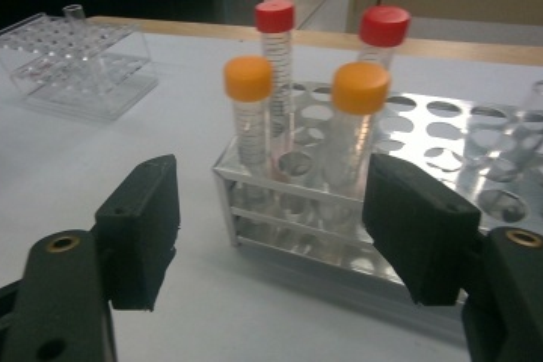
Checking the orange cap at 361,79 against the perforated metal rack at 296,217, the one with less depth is the orange cap.
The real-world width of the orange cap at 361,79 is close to 2 cm.
